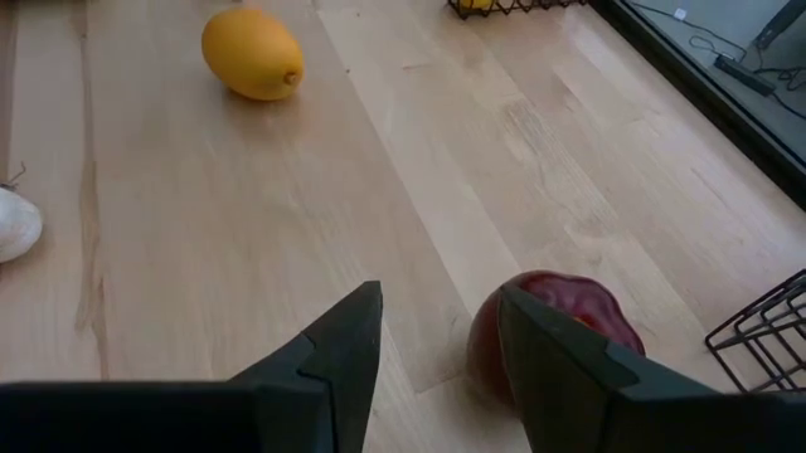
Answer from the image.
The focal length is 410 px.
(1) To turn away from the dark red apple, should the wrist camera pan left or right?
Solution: Left.
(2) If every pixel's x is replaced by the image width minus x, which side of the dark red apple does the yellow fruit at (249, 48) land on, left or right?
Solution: Right.
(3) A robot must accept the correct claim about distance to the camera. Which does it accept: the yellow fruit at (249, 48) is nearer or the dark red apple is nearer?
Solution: The dark red apple is nearer.
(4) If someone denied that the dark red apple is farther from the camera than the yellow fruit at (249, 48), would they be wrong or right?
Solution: Right.
